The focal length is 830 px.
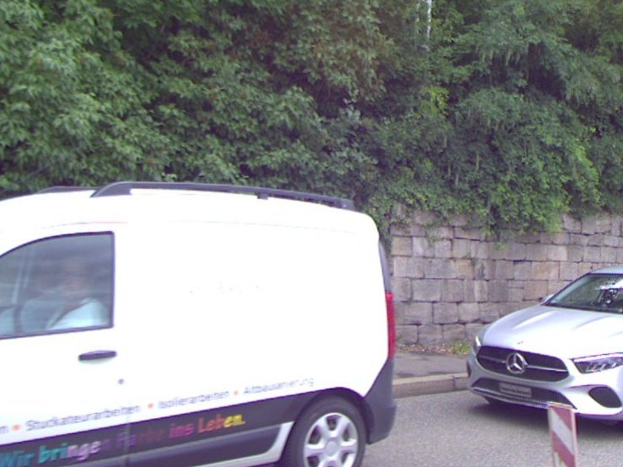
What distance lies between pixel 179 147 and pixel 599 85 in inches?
288

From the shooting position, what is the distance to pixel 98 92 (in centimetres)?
871

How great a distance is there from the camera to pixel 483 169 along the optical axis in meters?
12.0

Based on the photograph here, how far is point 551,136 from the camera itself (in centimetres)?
1243

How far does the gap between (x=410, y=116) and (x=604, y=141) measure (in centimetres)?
395

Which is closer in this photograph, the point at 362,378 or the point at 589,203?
the point at 362,378

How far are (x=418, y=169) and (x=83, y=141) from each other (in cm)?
486

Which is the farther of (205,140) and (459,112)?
(459,112)

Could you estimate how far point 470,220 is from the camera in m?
11.9

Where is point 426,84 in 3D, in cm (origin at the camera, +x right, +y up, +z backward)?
(157, 194, -1131)

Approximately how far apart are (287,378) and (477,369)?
3473mm

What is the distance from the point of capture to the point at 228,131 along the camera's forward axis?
9810mm

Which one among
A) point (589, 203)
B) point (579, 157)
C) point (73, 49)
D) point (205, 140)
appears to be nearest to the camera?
point (73, 49)

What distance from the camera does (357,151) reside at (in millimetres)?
10256

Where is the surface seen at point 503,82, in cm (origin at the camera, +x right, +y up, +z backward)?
(294, 221, -1269)

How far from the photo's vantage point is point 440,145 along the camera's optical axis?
1167 centimetres

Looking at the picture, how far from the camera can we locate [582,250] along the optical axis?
13.6 metres

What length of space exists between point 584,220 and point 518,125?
2.43m

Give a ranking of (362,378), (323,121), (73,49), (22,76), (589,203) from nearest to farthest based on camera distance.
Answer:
(362,378) < (22,76) < (73,49) < (323,121) < (589,203)

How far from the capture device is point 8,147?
7.66m

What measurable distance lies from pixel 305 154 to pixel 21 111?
3.62 meters

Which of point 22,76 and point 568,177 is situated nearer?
point 22,76

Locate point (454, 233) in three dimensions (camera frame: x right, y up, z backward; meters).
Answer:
(2.02, 0.00, -11.66)
